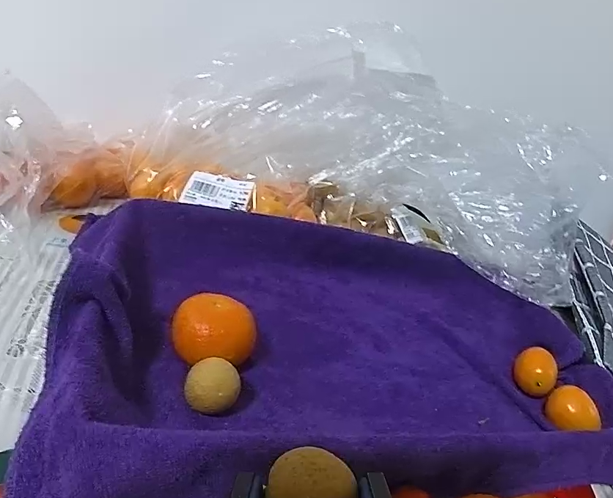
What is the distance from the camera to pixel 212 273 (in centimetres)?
29.5

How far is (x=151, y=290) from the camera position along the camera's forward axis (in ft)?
0.829

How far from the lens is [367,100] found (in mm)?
446

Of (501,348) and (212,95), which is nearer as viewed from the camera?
(501,348)

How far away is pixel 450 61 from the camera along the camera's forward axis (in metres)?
0.471

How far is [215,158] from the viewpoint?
15.95 inches

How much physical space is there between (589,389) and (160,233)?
1.062 ft

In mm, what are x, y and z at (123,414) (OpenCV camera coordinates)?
(-68, 58, 148)

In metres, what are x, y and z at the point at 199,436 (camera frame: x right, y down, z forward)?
(-0.034, 0.057, 0.129)

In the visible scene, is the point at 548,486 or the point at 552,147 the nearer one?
the point at 548,486

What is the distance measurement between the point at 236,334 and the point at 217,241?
118 millimetres

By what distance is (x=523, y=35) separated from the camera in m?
0.463

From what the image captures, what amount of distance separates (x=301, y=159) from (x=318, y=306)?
0.185 meters

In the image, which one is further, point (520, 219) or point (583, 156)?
point (520, 219)

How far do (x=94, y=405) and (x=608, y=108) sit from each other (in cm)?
69.1

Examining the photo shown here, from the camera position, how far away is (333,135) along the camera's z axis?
441mm

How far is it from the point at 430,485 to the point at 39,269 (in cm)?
25.6

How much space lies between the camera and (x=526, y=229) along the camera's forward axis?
1.308ft

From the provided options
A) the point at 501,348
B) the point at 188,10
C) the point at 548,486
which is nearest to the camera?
the point at 548,486

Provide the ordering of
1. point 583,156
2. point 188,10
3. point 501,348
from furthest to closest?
point 188,10 > point 583,156 > point 501,348

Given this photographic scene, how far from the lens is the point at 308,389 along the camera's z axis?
21.4cm

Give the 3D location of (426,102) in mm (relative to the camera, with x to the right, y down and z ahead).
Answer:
(125, -164, 459)

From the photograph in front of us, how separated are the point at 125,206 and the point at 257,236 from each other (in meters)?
0.094
